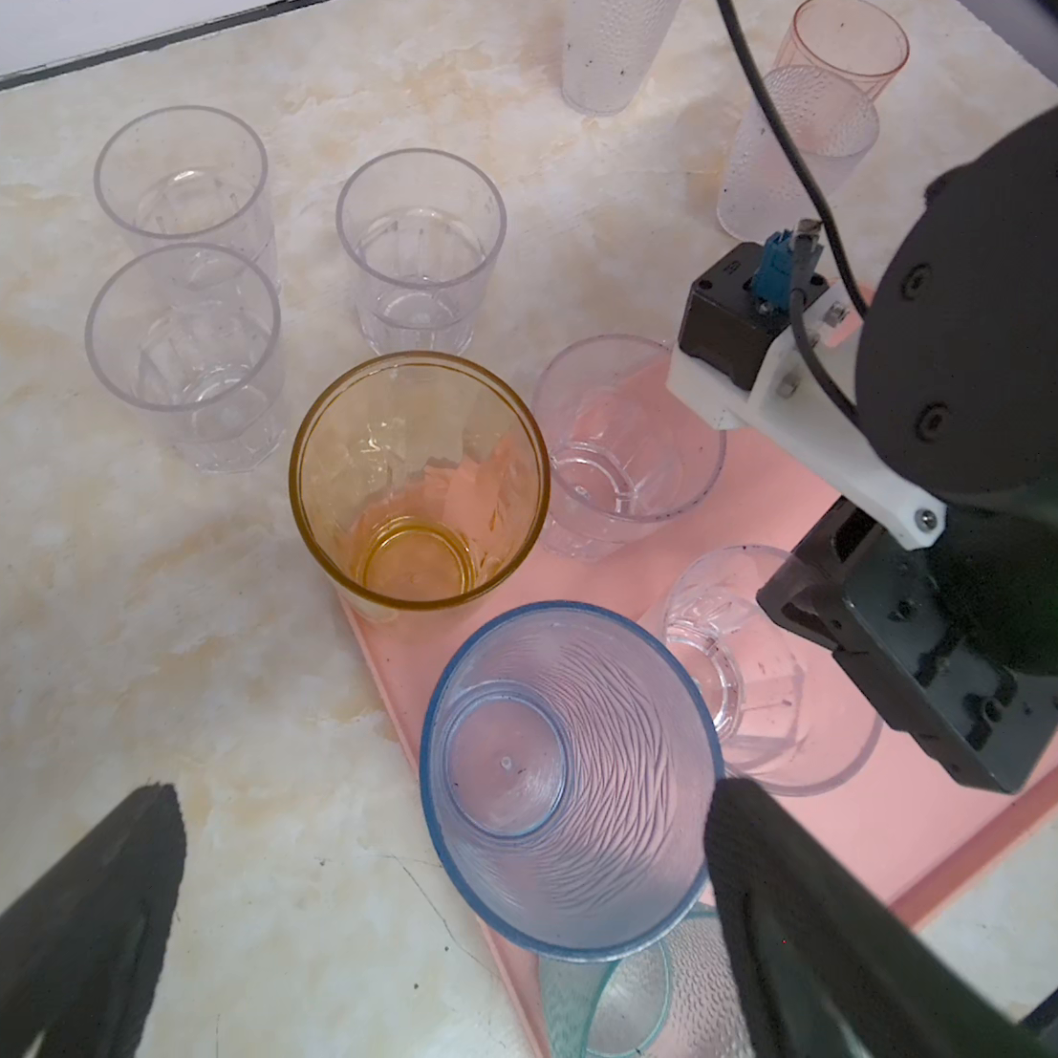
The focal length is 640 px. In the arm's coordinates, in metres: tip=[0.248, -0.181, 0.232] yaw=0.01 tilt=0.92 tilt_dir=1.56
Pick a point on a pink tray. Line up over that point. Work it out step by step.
Pink tray: pixel (917, 832)
Where the gripper would land: (424, 814)
Offset right in the picture ~ 0.231 m
Offset up in the picture ~ -0.013 m
Picture right, in the arm's axes = (cos(yaw), sin(yaw)) = (cos(0.01), sin(0.01)) = (1.000, 0.010)
Picture up, in the arm's axes = (-sin(yaw), cos(yaw)) = (-0.010, 1.000)
Move = offset right * picture right + offset up * picture up = 0.231 * (1.000, 0.010) + (-0.013) * (-0.010, 1.000) = (0.231, -0.011) m
Goal = tip + move = (0.248, -0.181) + (0.231, -0.011) = (0.479, -0.192) m
Distance to move = sqrt(0.231**2 + (-0.011)**2) = 0.231 m
Lined up before the move (within 0.02 m)? 0.231 >= 0.02, so no
